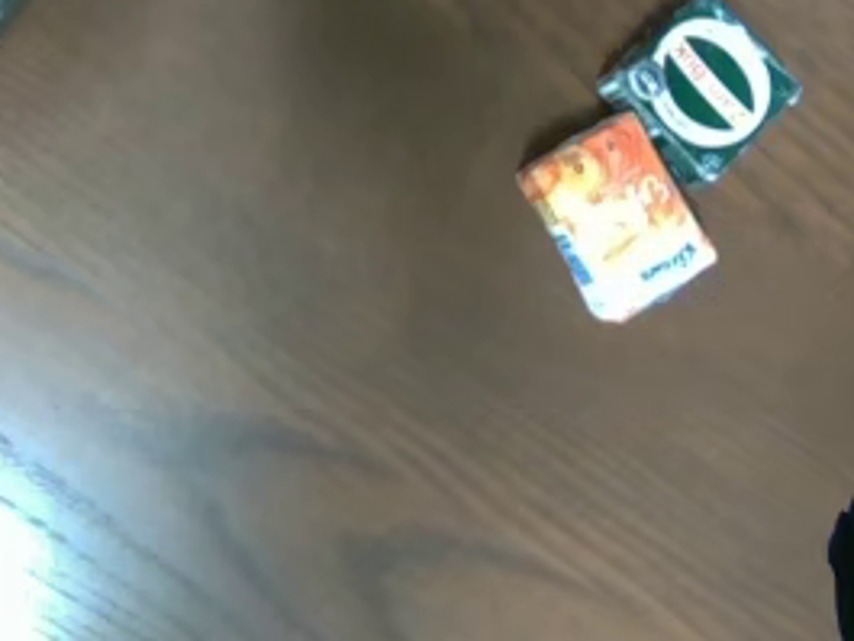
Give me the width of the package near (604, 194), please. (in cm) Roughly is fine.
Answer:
5 centimeters
